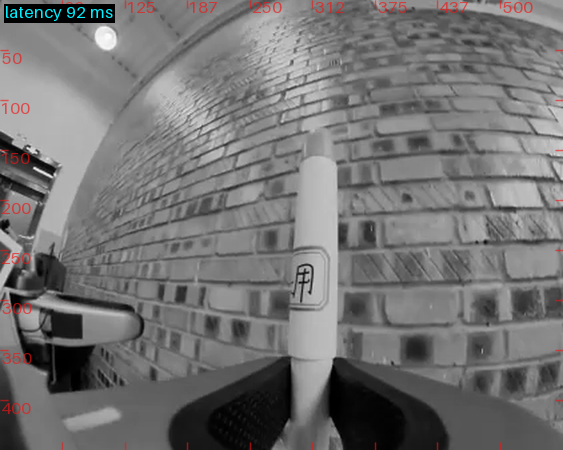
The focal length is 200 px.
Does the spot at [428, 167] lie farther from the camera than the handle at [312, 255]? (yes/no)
Yes

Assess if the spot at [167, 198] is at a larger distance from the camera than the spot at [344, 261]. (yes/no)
Yes

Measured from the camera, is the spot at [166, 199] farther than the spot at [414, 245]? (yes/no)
Yes

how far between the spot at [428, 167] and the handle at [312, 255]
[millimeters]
344 mm

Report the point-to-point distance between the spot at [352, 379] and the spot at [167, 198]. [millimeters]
784 mm

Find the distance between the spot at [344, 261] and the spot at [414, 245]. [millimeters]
116 mm

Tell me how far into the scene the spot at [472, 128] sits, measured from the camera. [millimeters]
292 mm

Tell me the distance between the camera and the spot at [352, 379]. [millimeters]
70 mm

